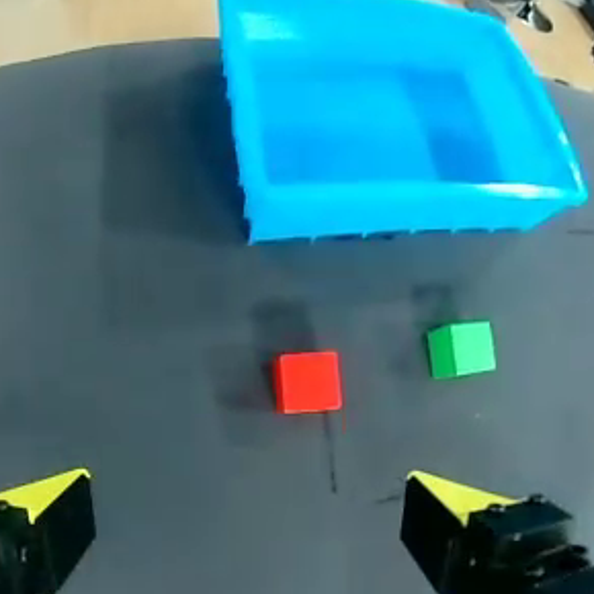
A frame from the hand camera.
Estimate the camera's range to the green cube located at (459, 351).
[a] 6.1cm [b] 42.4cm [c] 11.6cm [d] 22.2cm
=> d
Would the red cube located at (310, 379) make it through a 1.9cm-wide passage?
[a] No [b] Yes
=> a
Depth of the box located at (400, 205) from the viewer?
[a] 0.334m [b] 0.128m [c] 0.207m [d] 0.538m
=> c
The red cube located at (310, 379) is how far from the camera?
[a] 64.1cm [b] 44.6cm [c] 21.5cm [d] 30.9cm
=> c
